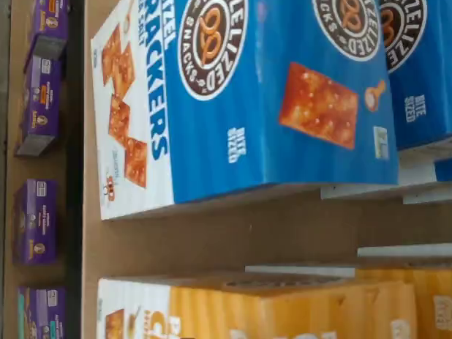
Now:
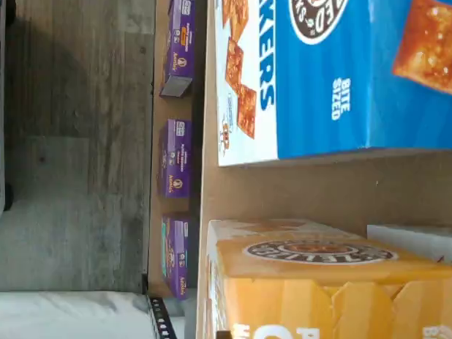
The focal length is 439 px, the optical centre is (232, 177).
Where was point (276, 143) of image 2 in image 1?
[172, 189]
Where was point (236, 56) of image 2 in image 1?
[122, 111]
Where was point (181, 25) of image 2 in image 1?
[41, 84]
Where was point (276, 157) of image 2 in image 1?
[171, 203]
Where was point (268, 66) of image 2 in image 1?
[160, 119]
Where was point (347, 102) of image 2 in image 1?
[243, 147]
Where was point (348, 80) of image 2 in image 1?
[242, 129]
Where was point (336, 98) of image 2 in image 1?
[231, 144]
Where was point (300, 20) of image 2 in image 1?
[191, 80]
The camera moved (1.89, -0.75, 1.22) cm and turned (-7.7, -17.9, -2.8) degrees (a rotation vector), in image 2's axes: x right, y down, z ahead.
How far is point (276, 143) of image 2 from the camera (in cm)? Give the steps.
Match in image 1: (172, 189)
Lens distortion: small
Without the rotation = (172, 189) rotated by (7.7, 17.9, 2.8) degrees = (311, 130)
Disparity in x = 311 − 276 = 35 px
Pixels from centre = 311 − 232 = 79 px
Depth = (focal length × move right − pixels from centre × move ahead) ÷ disparity = (439 × 1.89 − 79 × 1.22) ÷ 35 = (829.71 − 96.38) ÷ 35 = 733.33 ÷ 35 = 21.0 cm
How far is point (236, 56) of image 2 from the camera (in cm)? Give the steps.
Match in image 1: (122, 111)
Lens distortion: small
Without the rotation = (122, 111) rotated by (7.7, 17.9, 2.8) degrees = (265, 49)
Disparity in x = 265 − 236 = 29 px
Pixels from centre = 265 − 232 = 33 px
Depth = (focal length × move right − pixels from centre × move ahead) ÷ disparity = (439 × 1.89 − 33 × 1.22) ÷ 29 = (829.71 − 40.26) ÷ 29 = 789.45 ÷ 29 = 27.2 cm
